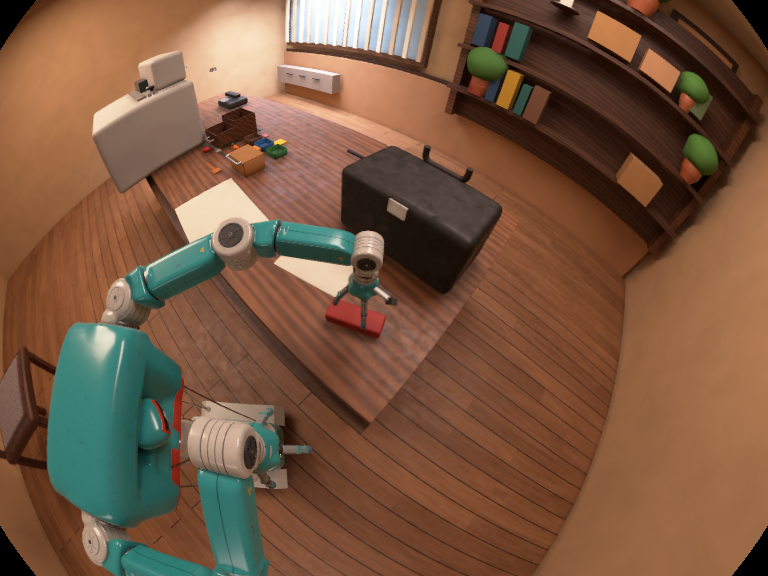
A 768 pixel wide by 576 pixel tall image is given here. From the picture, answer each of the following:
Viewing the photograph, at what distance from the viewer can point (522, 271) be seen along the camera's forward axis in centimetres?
212.8

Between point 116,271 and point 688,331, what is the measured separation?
15.027 feet

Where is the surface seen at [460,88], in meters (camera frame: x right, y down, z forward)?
(0.737, -1.922, 2.061)

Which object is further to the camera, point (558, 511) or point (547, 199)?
point (547, 199)

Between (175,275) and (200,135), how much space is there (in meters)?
1.52

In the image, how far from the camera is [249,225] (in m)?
0.50

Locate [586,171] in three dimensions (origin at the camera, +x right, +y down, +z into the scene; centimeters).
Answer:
(195.9, -112.7, 195.4)

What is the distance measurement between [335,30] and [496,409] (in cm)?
450.6

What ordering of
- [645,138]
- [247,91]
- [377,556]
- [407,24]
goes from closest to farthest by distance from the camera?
[377,556]
[645,138]
[407,24]
[247,91]

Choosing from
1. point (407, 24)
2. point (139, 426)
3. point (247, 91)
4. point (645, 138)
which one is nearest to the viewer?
point (139, 426)

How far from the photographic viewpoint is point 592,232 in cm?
235.3

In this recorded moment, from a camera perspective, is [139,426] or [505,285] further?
[505,285]

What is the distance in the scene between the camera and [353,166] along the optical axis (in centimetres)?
85.5

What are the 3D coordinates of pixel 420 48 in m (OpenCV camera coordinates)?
(0.397, -2.606, 2.136)

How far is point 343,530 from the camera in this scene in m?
1.01

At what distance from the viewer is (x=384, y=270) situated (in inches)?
38.66

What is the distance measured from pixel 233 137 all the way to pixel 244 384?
1.52 meters

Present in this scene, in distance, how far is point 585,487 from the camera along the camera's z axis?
1.14m

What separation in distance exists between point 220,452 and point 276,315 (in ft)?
2.13

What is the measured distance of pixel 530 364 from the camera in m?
1.66

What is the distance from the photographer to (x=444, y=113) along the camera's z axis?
2.66 metres

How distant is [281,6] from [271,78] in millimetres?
1411

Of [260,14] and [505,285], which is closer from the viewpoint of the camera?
[505,285]
